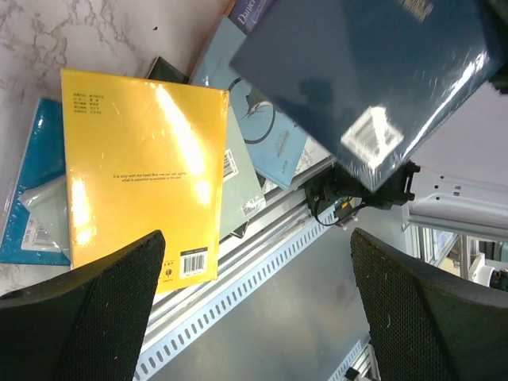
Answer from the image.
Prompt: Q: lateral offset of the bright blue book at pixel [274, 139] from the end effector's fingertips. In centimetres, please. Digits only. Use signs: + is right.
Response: 2.5

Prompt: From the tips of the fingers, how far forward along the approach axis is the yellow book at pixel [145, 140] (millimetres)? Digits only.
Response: 135

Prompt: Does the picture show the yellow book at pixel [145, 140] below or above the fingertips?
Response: Above

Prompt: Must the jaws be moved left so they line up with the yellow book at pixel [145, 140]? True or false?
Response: True

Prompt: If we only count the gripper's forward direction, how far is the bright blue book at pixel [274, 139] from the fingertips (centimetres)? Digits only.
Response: 27.2

